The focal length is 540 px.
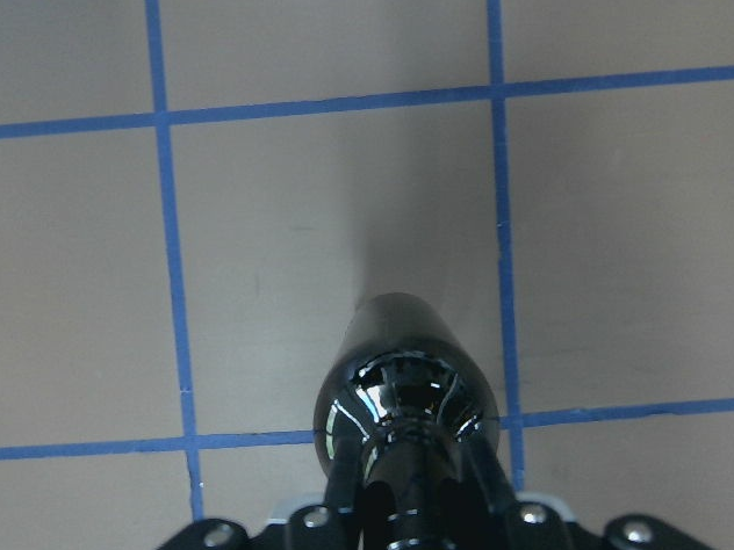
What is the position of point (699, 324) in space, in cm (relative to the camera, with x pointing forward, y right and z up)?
(39.1, 24.4, -3.6)

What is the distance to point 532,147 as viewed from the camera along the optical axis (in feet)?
1.257

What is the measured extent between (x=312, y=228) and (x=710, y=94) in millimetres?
299

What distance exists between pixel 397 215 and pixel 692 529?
0.327 metres

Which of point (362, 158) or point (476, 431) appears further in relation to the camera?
point (362, 158)

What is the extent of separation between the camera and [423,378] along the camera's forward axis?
7.33 inches

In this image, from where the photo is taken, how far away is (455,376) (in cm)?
19.1

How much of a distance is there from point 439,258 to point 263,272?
129 mm

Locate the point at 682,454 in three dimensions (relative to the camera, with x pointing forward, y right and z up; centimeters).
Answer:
(39.9, 23.6, -13.4)

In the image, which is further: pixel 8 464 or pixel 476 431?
pixel 8 464

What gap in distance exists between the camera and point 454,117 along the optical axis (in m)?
0.382

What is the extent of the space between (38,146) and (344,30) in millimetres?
236

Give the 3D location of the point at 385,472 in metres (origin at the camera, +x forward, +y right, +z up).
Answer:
(0.140, 0.005, -0.052)

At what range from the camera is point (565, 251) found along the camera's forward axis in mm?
389

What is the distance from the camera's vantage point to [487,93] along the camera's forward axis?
1.249 ft

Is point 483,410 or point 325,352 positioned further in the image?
point 325,352

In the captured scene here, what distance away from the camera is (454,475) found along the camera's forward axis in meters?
0.145

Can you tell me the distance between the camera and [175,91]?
38.5cm

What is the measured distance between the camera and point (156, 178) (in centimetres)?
39.0

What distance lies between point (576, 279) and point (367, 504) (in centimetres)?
30.5

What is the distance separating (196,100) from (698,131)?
35.9cm
